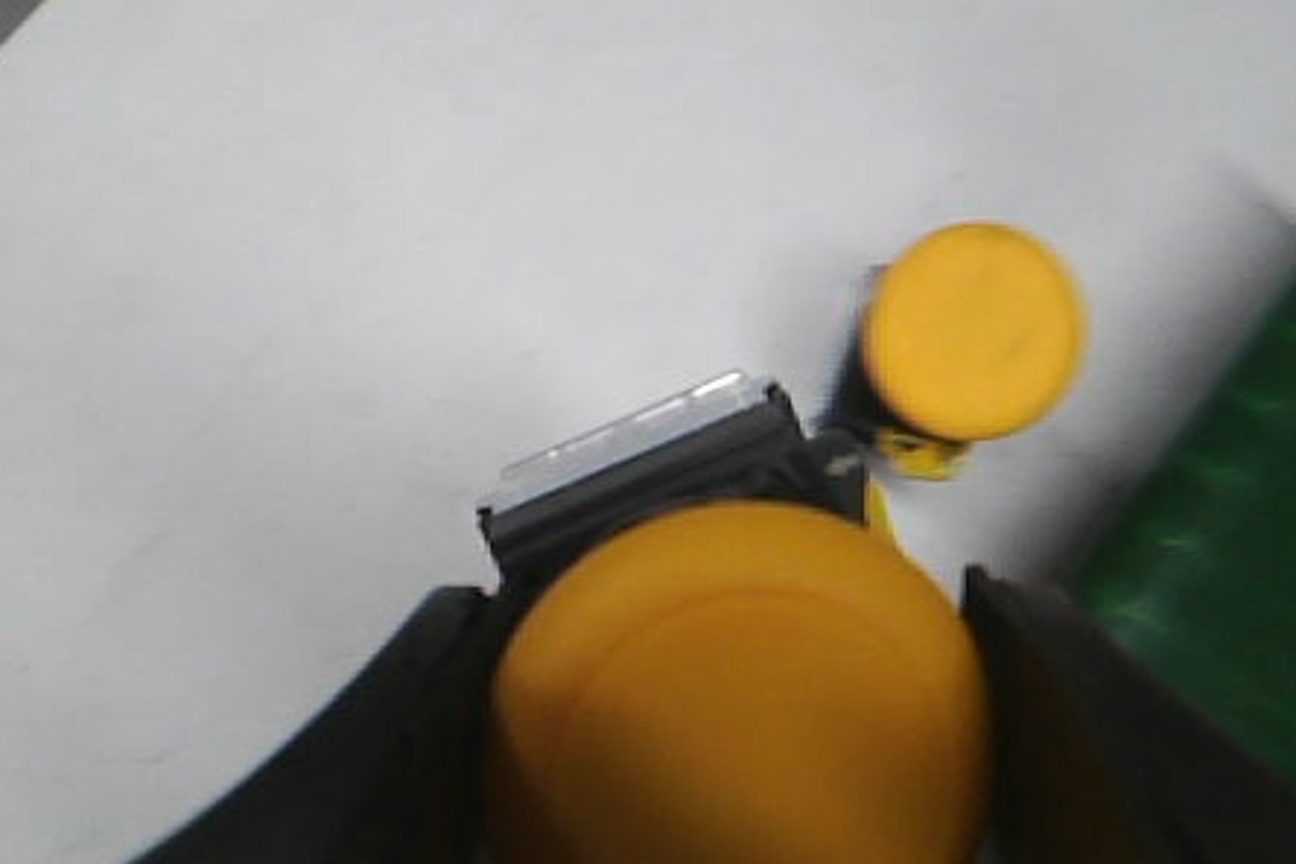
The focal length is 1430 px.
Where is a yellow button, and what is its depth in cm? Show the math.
Location: (739, 766)
Edge pixels: (488, 760), (988, 760)
Span in the image = 988 - 488 = 500 px
Real span: about 3.8 cm
Depth = focal length * real span / span in the image = 1430 * 3.8 / 500 = 10.9 cm
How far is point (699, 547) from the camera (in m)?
0.110
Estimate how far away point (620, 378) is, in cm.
31.7
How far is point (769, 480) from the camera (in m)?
0.149
